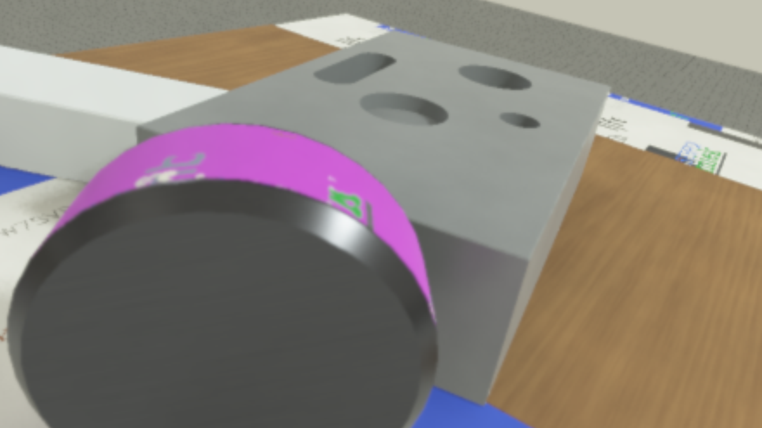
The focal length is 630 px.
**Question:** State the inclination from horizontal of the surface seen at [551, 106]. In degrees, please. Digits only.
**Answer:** 0

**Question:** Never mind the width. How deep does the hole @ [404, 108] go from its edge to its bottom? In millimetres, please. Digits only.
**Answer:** 7

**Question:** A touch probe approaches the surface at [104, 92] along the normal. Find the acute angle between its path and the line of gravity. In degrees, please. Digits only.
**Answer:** 0

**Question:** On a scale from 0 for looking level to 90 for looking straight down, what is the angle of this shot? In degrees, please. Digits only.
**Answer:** 28

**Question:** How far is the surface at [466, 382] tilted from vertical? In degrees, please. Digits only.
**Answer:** 0

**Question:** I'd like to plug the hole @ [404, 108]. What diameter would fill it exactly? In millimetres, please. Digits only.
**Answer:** 36

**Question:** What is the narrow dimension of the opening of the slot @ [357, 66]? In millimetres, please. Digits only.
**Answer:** 19

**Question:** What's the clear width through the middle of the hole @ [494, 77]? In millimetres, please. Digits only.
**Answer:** 37

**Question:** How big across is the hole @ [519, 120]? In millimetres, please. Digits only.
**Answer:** 17

